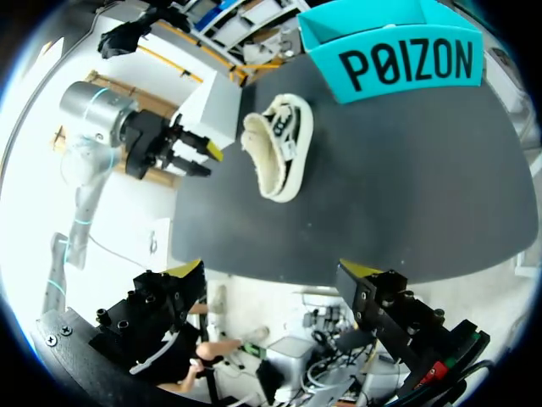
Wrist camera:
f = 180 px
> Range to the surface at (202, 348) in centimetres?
79.0 cm
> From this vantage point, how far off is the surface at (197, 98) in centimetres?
63.1 cm
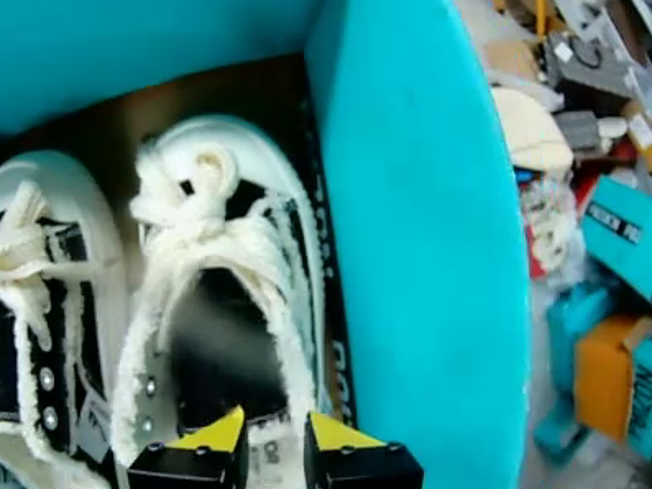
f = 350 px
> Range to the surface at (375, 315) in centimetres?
16.7 cm
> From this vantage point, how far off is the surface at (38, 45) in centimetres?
11.3 cm
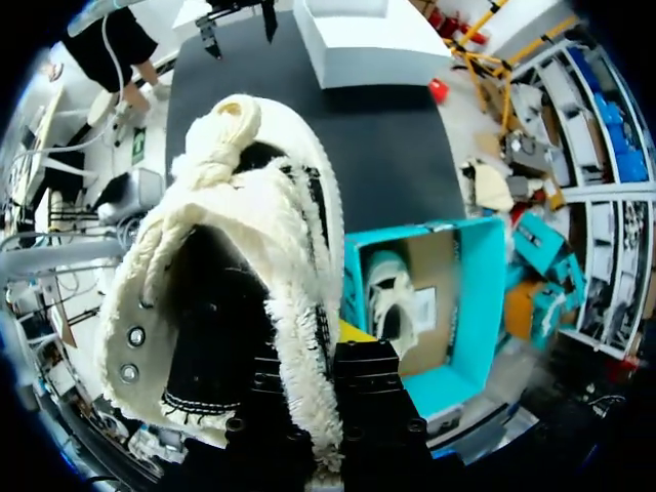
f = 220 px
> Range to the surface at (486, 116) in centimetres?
121.8 cm
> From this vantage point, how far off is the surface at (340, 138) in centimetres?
41.8 cm
